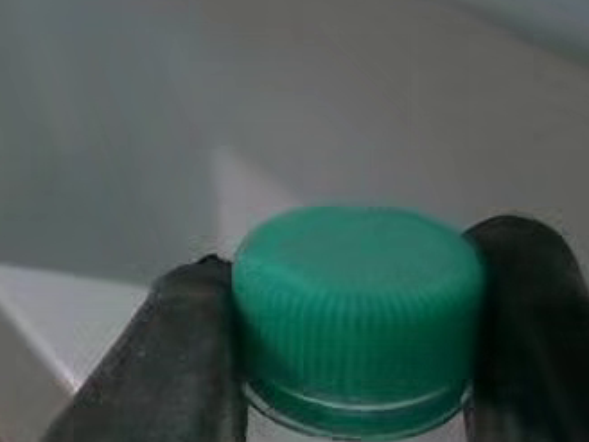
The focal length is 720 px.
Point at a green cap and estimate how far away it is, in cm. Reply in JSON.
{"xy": [358, 297], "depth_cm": 7.5}
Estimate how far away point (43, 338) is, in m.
0.28
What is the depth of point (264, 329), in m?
0.08
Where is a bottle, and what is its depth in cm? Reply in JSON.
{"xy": [358, 396], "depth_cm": 7.8}
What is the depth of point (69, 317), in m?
0.28
